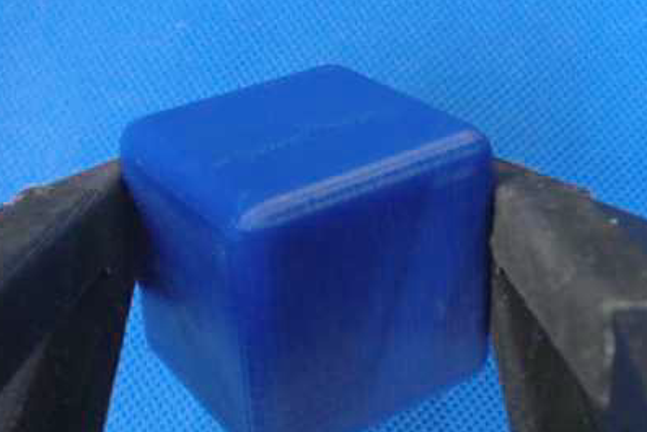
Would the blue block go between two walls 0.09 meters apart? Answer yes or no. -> Yes
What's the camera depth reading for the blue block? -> About 0.120 meters
